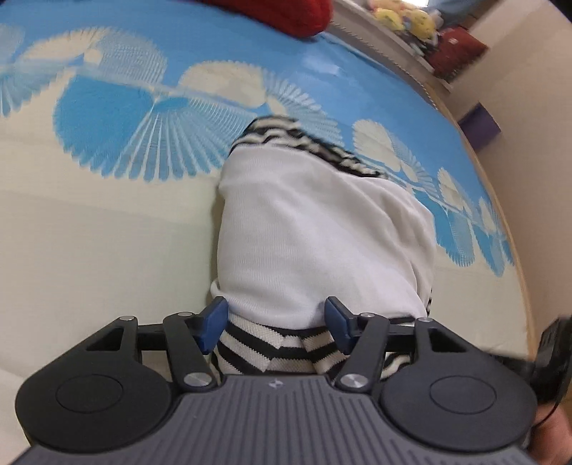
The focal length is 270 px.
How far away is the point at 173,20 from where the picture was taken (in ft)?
1.233

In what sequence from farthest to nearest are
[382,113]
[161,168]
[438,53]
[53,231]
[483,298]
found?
[438,53] → [382,113] → [483,298] → [161,168] → [53,231]

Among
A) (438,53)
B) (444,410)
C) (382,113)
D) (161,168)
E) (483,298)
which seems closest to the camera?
(444,410)

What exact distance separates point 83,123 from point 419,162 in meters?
0.655

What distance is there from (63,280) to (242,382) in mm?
186

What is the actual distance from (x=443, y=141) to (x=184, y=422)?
1056 mm

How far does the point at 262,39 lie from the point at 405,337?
2.104ft

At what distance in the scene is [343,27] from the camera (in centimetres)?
93.2

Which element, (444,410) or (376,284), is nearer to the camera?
(444,410)

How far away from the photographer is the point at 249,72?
392mm

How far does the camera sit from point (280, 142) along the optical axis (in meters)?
0.208

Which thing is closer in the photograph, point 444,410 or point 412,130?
point 444,410

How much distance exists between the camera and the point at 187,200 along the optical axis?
240 millimetres

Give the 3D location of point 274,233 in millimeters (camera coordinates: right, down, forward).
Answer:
(-4, -3, 177)

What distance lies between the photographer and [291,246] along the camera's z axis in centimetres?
17.4

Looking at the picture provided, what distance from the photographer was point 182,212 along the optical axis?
0.765 feet

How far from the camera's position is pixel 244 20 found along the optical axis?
1.665 feet

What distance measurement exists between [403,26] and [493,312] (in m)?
1.327

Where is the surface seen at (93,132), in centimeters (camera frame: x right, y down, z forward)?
(-19.6, -11.1, 21.4)

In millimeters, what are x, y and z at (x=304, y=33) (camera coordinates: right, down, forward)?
(66, -574, 585)

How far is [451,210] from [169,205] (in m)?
0.618

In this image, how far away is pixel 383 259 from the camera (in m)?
0.211
